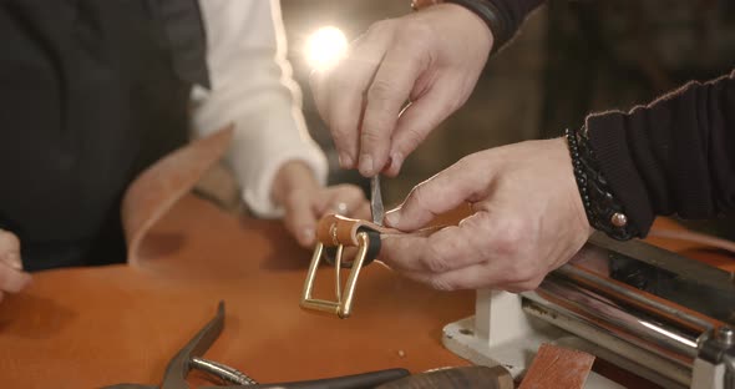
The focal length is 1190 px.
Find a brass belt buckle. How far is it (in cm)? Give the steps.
Location: (350, 284)
Endpoints: (318, 309), (363, 232)
Size in pixels = sqrt((363 - 318)**2 + (309 - 232)**2) = 89 px
Actual size ~ 5.5 cm
Depth = focal length * actual size / size in pixels = 1190 * 5.5 / 89 = 73.5 cm
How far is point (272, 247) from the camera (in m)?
1.055
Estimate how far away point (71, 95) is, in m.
1.082
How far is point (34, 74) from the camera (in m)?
1.059
